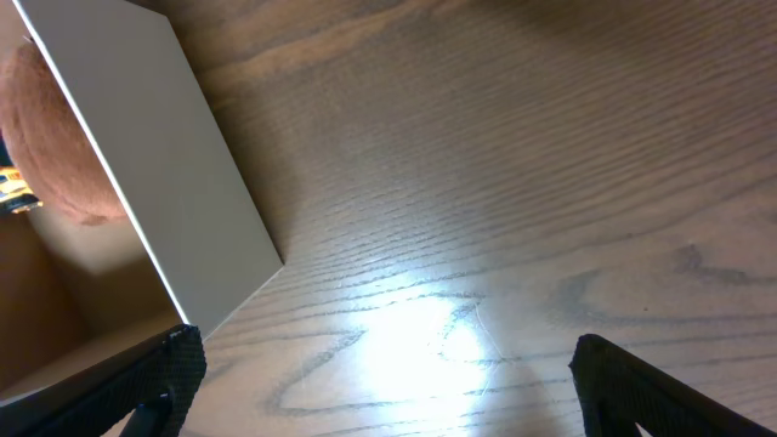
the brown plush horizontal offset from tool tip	168 millimeters to the left
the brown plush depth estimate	193 millimeters
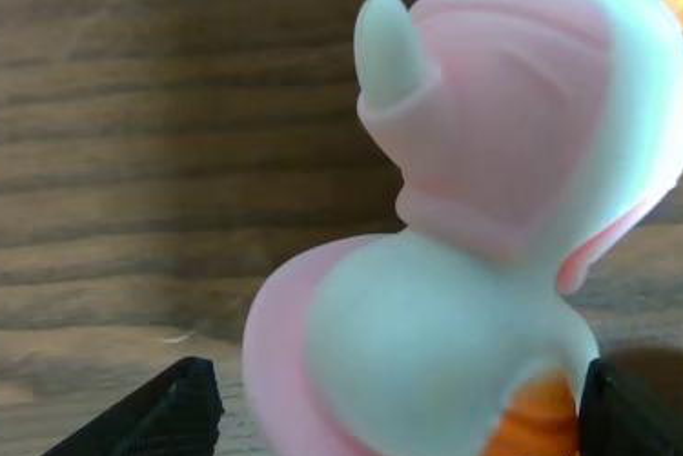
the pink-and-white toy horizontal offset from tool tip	6 millimeters to the right
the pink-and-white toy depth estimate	87 millimeters
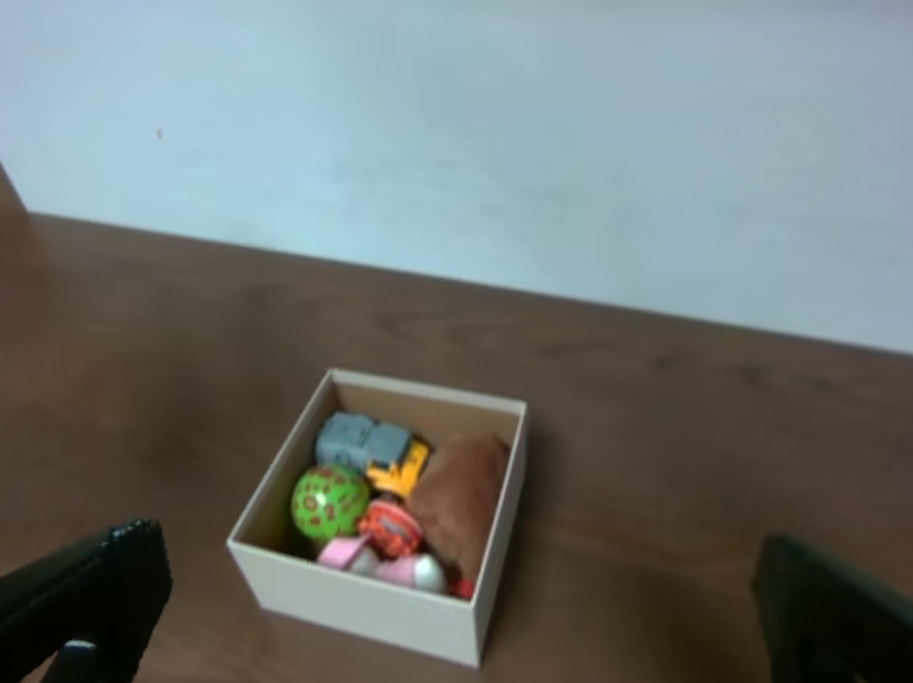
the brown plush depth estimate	498 millimeters
